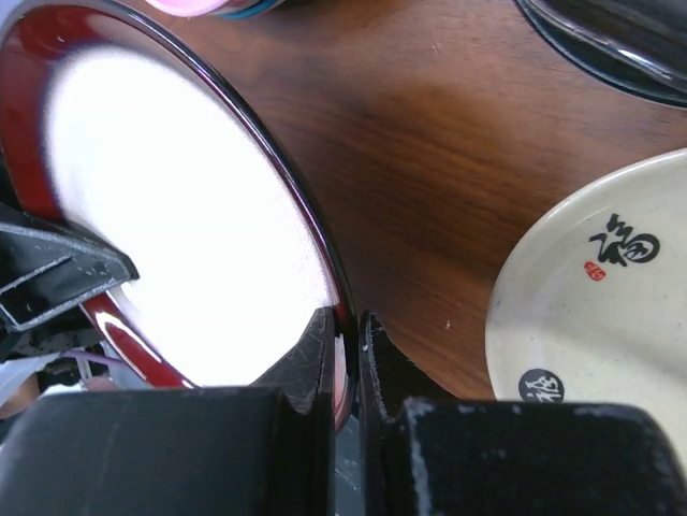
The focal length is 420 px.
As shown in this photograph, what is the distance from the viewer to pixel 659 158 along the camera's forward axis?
111 millimetres

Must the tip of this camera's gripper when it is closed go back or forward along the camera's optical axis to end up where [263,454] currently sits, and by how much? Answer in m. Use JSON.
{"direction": "back", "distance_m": 0.116}

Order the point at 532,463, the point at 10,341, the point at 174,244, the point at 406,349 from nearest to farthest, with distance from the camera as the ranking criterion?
1. the point at 532,463
2. the point at 174,244
3. the point at 406,349
4. the point at 10,341

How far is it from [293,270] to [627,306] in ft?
0.381

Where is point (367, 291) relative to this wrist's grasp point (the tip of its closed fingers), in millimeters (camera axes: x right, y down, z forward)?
(10, -3, 90)

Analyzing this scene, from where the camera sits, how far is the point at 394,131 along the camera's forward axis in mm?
192

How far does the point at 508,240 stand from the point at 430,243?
3.8 centimetres

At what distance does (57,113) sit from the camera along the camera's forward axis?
17.7 centimetres

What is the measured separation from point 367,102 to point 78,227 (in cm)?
16.2

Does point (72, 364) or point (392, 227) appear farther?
point (72, 364)

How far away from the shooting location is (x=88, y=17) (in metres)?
0.131

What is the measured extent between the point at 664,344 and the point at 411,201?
4.38 inches

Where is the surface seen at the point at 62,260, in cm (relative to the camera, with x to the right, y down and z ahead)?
(-14.9, -0.2, 21.5)

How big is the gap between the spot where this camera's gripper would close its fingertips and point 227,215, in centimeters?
6.0

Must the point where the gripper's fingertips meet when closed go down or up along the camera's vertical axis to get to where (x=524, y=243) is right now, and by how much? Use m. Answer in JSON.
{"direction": "up", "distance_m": 0.025}

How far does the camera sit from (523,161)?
155 millimetres

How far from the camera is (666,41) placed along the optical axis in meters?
0.097

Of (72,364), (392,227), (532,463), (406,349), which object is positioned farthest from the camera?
(72,364)

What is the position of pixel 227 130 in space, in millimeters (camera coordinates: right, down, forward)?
(-42, -45, 140)

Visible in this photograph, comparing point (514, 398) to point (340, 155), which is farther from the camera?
point (340, 155)

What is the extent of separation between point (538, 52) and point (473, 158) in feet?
0.140

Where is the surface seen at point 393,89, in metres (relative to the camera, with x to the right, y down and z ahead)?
(0.018, -0.077, 0.185)

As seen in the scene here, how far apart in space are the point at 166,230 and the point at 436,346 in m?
0.140

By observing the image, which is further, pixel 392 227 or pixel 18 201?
pixel 18 201

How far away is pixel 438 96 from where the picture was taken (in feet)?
0.560

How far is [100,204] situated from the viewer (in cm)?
20.0

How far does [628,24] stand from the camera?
0.101 metres
